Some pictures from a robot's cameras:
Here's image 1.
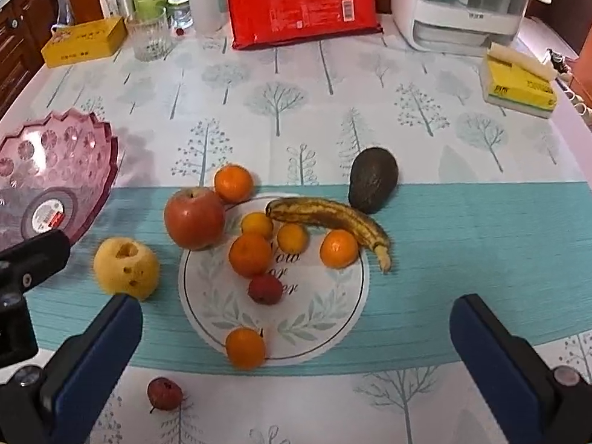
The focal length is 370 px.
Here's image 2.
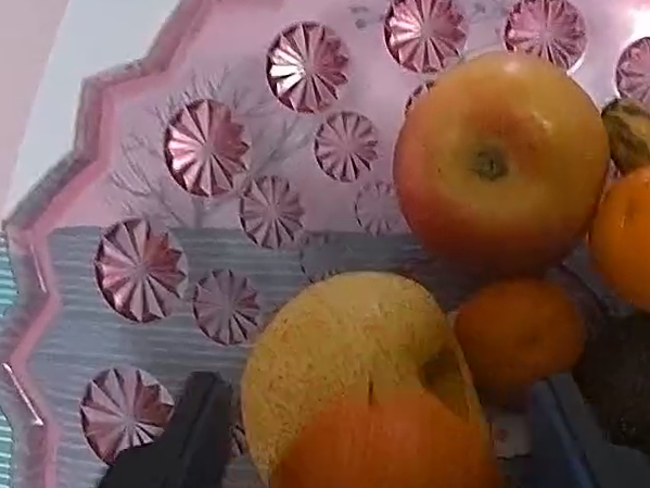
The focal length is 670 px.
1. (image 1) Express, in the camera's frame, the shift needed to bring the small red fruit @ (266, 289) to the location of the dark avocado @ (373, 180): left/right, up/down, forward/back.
115mm right, 106mm up, 58mm forward
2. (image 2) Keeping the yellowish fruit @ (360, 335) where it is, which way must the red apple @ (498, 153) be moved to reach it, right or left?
Left
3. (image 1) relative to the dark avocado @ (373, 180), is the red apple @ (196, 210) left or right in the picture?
Left
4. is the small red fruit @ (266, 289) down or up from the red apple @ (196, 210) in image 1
Down
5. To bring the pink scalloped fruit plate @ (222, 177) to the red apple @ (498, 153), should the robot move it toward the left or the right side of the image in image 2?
Right
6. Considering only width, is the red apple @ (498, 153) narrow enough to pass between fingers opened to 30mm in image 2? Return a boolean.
False
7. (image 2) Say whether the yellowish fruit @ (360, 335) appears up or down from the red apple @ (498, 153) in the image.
Down
